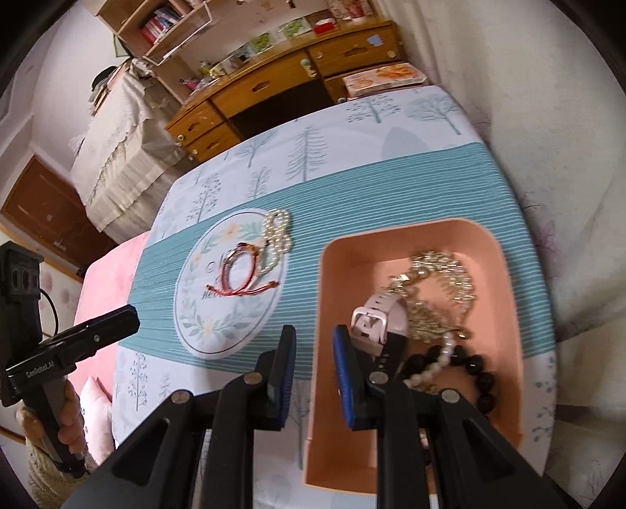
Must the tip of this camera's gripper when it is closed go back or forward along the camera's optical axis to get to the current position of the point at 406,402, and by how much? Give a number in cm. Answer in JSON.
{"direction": "back", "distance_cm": 6.7}

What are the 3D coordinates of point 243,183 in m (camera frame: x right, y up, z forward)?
(-0.112, 0.139, 0.356)

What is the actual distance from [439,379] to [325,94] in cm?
104.0

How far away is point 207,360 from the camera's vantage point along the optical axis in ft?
0.787

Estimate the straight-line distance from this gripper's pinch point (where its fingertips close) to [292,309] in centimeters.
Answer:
9.4

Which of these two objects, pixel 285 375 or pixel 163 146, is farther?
pixel 163 146

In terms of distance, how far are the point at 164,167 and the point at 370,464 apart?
148.1 centimetres

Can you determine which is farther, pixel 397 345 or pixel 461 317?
pixel 461 317

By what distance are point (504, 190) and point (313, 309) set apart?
0.726ft

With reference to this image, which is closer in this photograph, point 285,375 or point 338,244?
point 285,375

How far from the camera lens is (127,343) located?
0.344m

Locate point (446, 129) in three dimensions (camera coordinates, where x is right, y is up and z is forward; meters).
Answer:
(0.167, 0.178, 0.231)

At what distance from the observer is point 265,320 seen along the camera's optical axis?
22.8cm

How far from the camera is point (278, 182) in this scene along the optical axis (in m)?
0.315

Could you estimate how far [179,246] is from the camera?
0.372 meters

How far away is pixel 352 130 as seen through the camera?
0.301 meters

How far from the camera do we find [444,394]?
0.064 meters

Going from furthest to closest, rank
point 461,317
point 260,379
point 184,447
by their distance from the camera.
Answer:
point 461,317 → point 260,379 → point 184,447

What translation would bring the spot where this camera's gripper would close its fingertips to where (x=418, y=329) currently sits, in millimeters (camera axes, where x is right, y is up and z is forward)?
(75, -7, 31)

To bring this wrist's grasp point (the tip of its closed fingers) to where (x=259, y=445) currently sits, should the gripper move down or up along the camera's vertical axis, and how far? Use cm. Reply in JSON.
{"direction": "down", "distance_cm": 12.6}

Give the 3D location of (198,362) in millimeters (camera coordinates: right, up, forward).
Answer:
(-137, -109, 245)

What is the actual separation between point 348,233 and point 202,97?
1.121 m

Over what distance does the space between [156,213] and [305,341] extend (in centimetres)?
168.0

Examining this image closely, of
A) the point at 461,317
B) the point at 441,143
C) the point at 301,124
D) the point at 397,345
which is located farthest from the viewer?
the point at 301,124

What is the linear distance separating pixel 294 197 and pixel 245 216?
7.7 cm

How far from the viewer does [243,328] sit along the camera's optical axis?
0.236m

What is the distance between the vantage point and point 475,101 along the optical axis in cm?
31.3
